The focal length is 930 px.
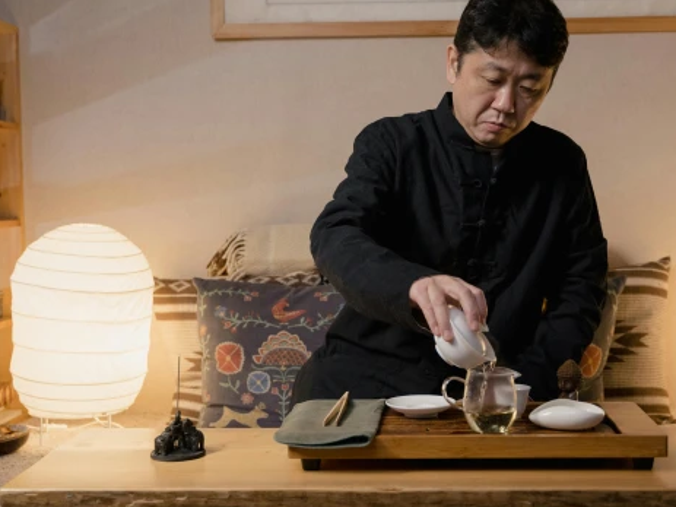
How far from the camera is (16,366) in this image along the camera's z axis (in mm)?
2893

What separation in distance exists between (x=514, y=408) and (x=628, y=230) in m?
1.82

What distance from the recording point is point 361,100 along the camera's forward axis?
3.18 metres

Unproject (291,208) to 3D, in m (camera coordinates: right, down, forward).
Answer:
(-0.16, -0.16, 3.24)

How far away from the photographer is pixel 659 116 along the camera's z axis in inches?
121

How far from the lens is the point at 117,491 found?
1.48m

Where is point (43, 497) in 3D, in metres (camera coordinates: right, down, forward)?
(-0.46, 0.38, 1.49)

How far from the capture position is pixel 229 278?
9.85 ft

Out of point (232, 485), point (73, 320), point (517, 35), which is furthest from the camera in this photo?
point (73, 320)

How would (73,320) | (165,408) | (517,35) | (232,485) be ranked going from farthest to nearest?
(165,408) > (73,320) > (517,35) > (232,485)

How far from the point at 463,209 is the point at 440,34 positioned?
1308 millimetres

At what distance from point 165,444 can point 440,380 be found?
2.01 feet

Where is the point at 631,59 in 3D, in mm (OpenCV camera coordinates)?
(993, -658, 3076)

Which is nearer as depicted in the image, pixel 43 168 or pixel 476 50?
pixel 476 50

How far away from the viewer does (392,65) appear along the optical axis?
3161mm

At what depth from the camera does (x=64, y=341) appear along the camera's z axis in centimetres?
282

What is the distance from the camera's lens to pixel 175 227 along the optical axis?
329 centimetres

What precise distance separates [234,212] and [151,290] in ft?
1.50

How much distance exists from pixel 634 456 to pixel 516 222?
2.23 ft

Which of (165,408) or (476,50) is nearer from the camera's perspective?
(476,50)

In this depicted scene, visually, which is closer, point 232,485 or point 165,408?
point 232,485

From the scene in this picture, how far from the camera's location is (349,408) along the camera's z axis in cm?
166

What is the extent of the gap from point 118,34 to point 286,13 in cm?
60
